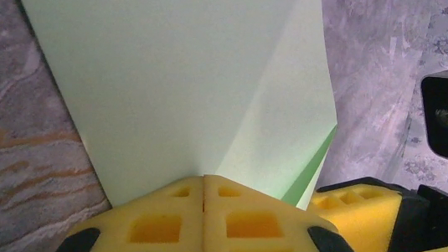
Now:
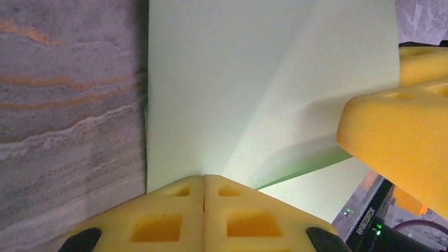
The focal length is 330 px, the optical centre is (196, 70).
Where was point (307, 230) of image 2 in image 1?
on the gripper
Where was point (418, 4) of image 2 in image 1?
[392, 37]
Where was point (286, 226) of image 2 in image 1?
on the gripper
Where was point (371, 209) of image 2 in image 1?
hidden
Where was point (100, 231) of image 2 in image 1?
on the gripper
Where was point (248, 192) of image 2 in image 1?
on the gripper
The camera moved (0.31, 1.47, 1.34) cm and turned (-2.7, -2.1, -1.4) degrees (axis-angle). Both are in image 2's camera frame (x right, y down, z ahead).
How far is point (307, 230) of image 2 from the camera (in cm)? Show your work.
Same point in image 1: it moves with the camera, so can't triangulate
Estimated depth ~ 6.1 cm
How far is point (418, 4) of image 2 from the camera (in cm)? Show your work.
Same point in image 1: (392, 37)
Lens distortion: small
With the camera's turn undone = (392, 37) rotated by (2.7, 2.1, 1.4) degrees = (411, 25)
Disparity in y = 25 - 4 = 21 px
Pixels from centre = 25 - 70 = -45 px
Depth = (focal length * move down - pixels from centre * move ahead) / disparity = (330 * 1.47 - (-45) * 1.34) / 21 = (485.1 - (-60.3)) / 21 = 545.4 / 21 = 26.0 cm
